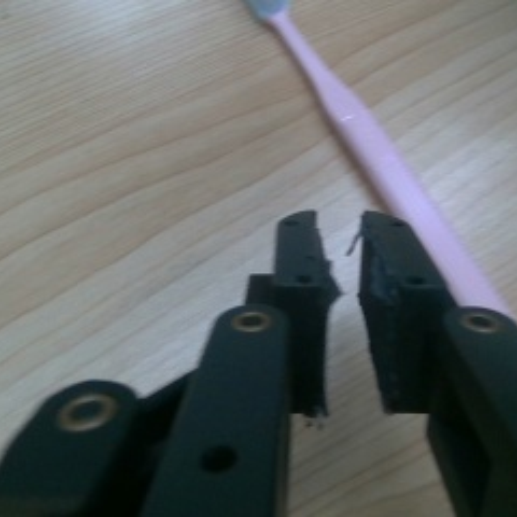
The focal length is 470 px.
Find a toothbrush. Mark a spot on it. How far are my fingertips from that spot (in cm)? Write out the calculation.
Where the fingertips would meet: pixel (352, 267), depth ≈ 11.2 cm
Toothbrush: pixel (356, 123), depth ≈ 15.5 cm
Ahead = object depth − fingertip depth = 15.5 − 11.2 = 4.3 cm
Right of the fingertips ≈ 0.5 cm
Down from the fingertips ≈ -4.7 cm
Distance = √(ahead² + right² + down²) = √(4.3² + 0.5² + (-4.7)²) = 6.4 cm
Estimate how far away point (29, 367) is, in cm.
12.2
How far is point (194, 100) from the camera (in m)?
0.159
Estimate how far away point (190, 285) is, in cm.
13.2
